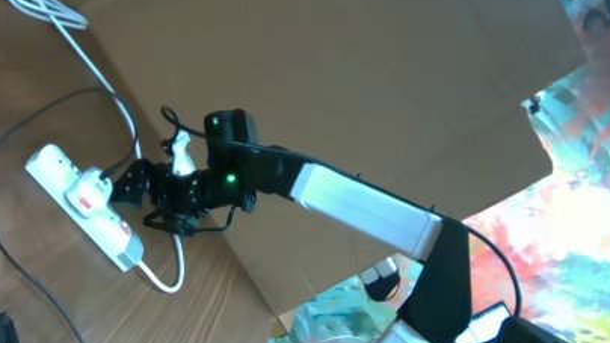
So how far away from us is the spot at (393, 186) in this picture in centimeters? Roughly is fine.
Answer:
Depth: 100 centimetres.
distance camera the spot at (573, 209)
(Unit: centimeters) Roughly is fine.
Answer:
249 centimetres or so.
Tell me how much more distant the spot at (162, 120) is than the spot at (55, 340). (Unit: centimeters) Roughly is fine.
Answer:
50 centimetres more distance.
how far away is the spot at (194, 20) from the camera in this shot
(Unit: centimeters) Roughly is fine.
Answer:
I'd say 95 centimetres.
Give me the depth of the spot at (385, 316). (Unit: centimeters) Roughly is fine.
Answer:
Somewhere near 265 centimetres.
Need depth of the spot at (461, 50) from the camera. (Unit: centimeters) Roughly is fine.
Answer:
93 centimetres or so.
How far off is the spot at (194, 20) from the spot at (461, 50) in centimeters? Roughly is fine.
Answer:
Roughly 51 centimetres in a straight line.
